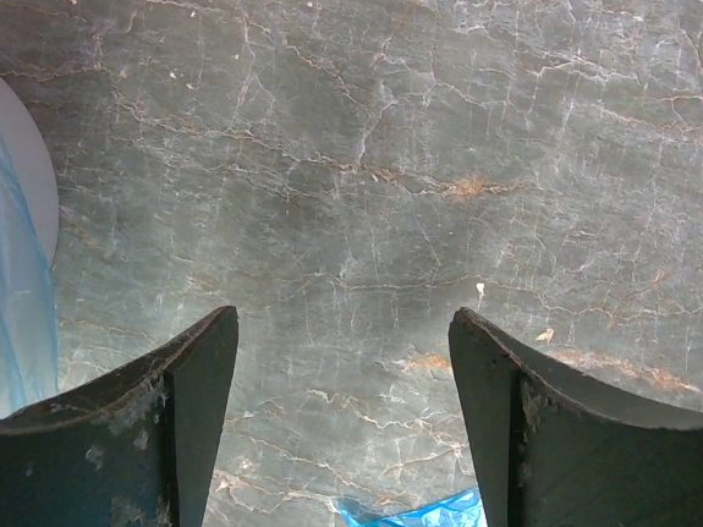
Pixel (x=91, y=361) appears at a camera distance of 26.6 cm.
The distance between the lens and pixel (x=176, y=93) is 25.2 cm.
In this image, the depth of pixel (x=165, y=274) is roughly 26.2 cm.
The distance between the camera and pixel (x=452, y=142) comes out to 26.1 cm.
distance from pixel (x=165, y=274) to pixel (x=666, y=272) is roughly 28.4 cm
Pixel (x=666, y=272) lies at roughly 27.5 cm from the camera.
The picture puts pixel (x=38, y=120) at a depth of 25.0 cm.
